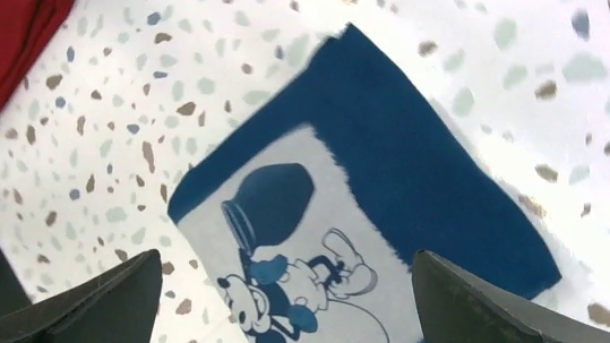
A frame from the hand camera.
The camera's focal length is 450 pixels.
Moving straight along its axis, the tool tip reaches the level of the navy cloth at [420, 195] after 11 centimetres.
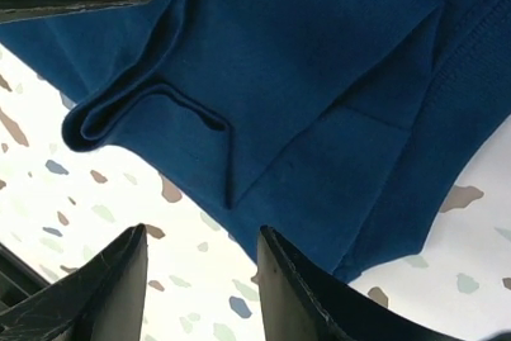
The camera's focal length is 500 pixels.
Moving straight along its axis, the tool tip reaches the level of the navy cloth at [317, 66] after 4 centimetres.
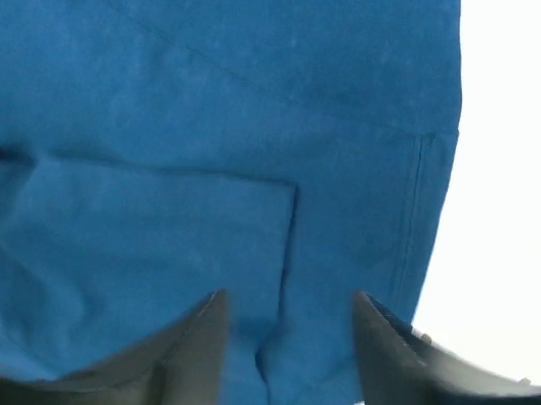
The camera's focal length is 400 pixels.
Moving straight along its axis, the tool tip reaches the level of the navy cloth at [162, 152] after 8 centimetres.
